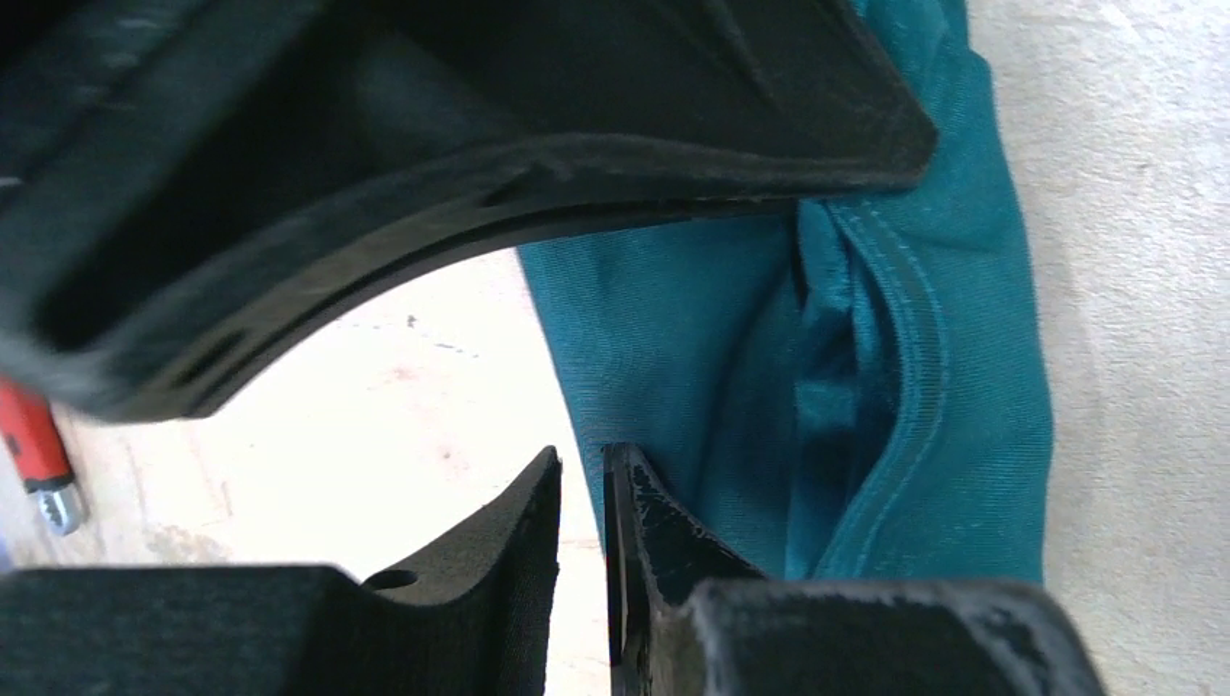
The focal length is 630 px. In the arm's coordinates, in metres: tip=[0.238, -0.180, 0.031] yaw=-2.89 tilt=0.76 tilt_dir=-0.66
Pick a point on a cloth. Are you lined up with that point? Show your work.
Cloth: pixel (801, 348)
Where the gripper would land if it went straight down: (599, 454)
Gap right in the picture ≈ 0.044 m
Gap up in the picture ≈ 0.030 m
Picture right, in the arm's axes = (cos(yaw), sin(yaw)) = (cos(-2.89), sin(-2.89)) = (-0.969, -0.249)
Picture up, in the arm's axes = (-sin(yaw), cos(yaw)) = (0.249, -0.969)
Move = gap right × picture right + gap up × picture up = 0.044 × (-0.969, -0.249) + 0.030 × (0.249, -0.969) = (-0.035, -0.040) m
Target = tip + move = (0.238, -0.180) + (-0.035, -0.040) = (0.203, -0.220) m
Length of the move = √((-0.035)² + (-0.040)²) = 0.053 m
Lined up (within 0.02 m)? 0.053 ≥ 0.02, so no
